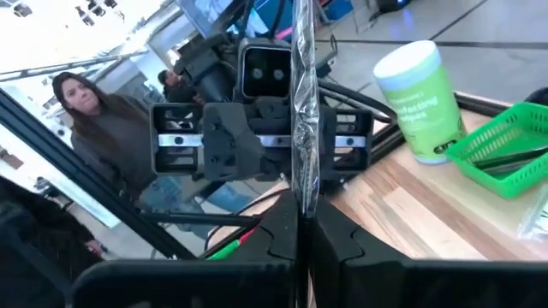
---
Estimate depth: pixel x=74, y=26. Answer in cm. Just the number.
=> 402.8
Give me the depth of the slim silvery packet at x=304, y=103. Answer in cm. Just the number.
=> 9.9
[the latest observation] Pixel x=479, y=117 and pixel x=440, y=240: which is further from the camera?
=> pixel x=479, y=117
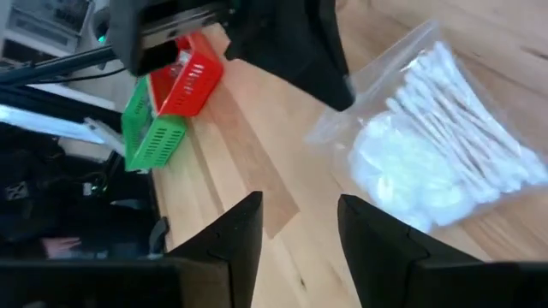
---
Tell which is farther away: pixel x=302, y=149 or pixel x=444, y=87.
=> pixel x=302, y=149
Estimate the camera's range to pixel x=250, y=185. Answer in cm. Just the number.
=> 29.9
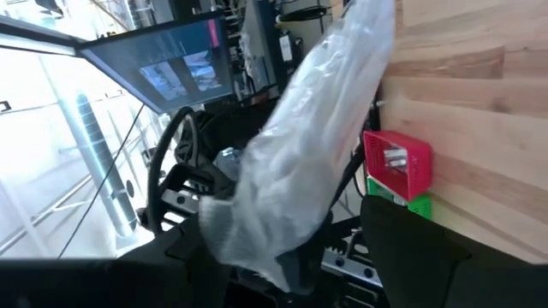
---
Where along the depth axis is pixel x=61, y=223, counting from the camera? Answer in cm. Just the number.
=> 298.4
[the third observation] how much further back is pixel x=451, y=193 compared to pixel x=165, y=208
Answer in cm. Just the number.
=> 28.3
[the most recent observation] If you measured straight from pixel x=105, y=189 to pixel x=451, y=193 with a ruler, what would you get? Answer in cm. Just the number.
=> 408.5
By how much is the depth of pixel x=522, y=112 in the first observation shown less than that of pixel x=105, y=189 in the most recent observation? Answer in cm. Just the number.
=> 319.5
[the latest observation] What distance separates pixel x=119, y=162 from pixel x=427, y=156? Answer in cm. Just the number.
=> 418.6
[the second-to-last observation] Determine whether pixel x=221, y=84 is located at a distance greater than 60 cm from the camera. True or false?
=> False.
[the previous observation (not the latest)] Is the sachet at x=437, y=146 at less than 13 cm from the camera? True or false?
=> False.
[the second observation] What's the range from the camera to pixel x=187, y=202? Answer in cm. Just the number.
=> 38.9
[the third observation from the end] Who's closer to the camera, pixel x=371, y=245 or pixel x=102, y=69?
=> pixel x=371, y=245
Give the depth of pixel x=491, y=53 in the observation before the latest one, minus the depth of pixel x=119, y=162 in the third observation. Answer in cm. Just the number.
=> -372.5
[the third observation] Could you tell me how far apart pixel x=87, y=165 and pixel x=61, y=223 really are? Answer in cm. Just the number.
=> 82.8
